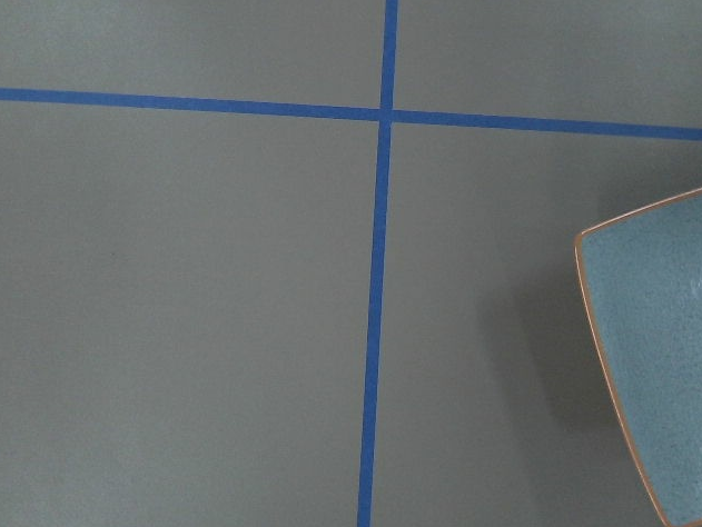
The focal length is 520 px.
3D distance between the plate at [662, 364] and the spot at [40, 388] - 45.3 cm
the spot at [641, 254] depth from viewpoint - 34.6 cm
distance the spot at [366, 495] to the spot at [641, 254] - 26.5 cm
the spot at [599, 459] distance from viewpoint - 39.8 cm
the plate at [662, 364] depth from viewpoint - 34.5 cm
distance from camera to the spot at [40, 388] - 39.9 cm
